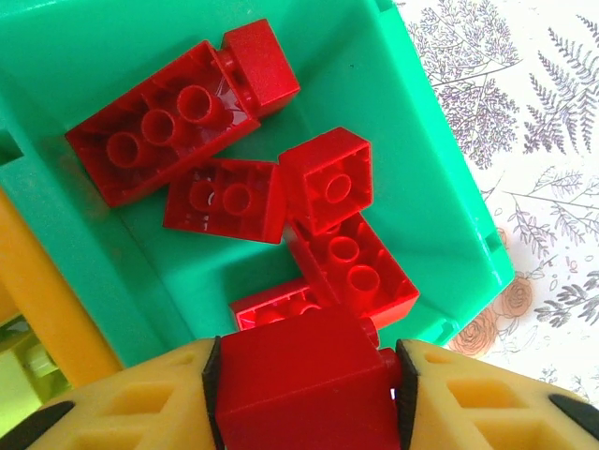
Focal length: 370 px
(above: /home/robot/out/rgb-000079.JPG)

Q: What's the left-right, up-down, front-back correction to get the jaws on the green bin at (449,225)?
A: 5.3 cm right, 1.2 cm up and 5.3 cm forward, gripper frame.
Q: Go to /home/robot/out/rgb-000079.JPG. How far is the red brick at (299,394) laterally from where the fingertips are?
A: Roughly 0.2 cm left.
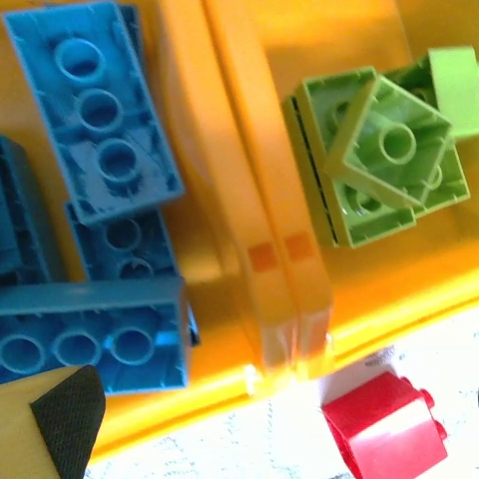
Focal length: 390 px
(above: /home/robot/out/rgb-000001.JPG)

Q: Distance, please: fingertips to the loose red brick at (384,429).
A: The fingertips are 8.8 cm from the loose red brick at (384,429).
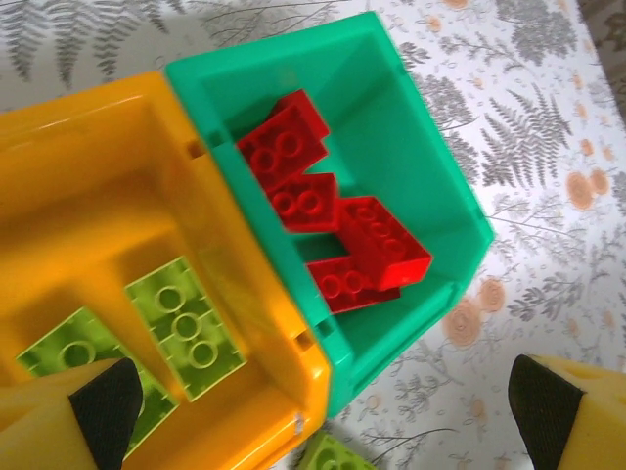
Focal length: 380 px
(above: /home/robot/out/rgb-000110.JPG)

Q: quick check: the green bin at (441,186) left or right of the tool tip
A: For the green bin at (441,186), it's right.
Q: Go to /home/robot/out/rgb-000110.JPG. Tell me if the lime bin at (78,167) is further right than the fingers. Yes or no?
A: no
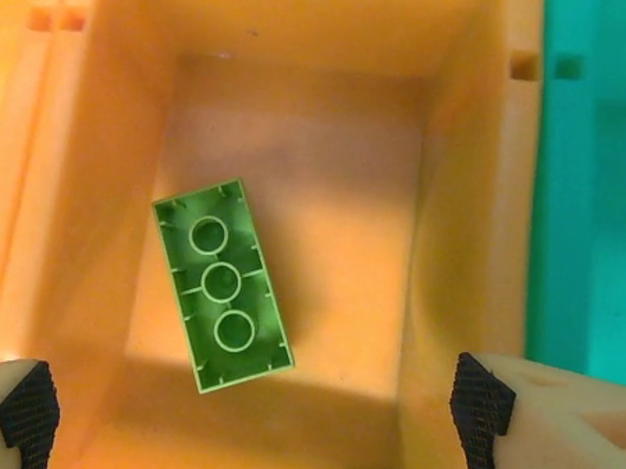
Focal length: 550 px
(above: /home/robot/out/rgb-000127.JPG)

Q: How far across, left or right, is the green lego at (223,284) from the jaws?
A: Roughly 0.9 cm left for the green lego at (223,284).
